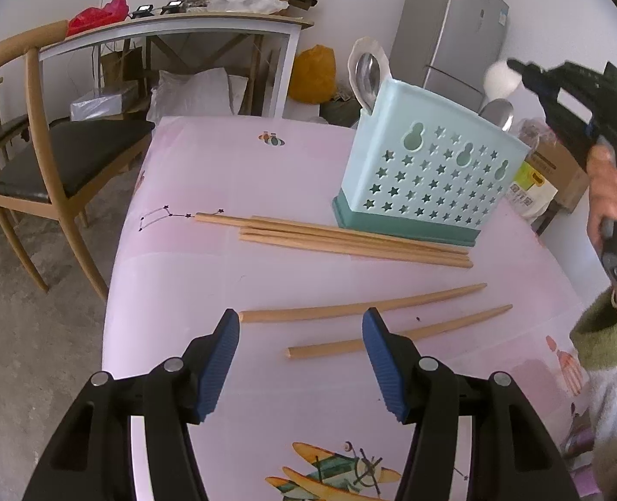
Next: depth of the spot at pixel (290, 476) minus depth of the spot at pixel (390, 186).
-12.3 cm
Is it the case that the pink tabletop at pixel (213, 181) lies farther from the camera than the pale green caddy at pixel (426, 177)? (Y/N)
Y
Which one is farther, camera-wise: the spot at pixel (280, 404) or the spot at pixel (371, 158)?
the spot at pixel (371, 158)
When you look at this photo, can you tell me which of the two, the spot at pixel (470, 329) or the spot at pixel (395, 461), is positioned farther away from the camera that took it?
the spot at pixel (470, 329)
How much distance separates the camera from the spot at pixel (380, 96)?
17.3 cm
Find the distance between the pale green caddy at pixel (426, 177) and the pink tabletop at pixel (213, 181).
21.2 cm
